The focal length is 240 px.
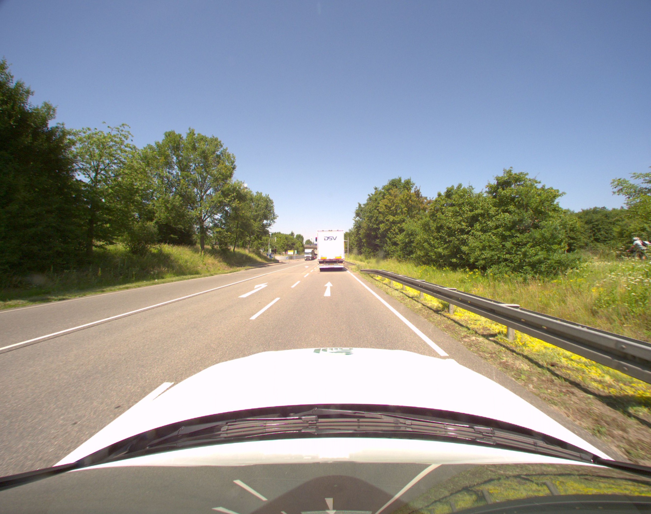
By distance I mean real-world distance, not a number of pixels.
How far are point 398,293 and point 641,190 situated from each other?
13.1 m

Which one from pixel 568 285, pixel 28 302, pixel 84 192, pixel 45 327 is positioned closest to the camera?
pixel 45 327

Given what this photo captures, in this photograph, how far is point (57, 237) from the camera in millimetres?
12335

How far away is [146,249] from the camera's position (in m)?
19.9

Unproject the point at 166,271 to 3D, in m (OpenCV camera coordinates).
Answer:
(-13.15, 1.26, 19.61)

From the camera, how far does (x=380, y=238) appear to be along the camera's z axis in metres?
35.7

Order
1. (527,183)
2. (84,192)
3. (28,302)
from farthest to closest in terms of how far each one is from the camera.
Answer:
1. (84,192)
2. (527,183)
3. (28,302)

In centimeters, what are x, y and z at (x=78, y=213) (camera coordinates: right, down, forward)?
(-1345, -219, 1300)

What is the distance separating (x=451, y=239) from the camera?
1316 centimetres

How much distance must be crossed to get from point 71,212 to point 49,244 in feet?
6.76

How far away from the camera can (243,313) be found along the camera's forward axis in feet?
21.3

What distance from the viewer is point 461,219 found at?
12.3 metres

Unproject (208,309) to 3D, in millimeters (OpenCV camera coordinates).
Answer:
(-3512, 1525, 7022)

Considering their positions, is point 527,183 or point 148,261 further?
point 148,261

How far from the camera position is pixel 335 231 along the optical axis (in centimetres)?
2296

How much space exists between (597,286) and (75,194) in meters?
23.6

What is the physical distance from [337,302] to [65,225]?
1570 cm

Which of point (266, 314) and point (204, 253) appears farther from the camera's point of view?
point (204, 253)

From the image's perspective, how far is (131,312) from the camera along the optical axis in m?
6.69

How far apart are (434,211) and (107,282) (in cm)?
1997

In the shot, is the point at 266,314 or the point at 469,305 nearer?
the point at 469,305

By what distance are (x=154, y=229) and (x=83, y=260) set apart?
7.08m

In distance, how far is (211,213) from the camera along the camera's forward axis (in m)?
28.2
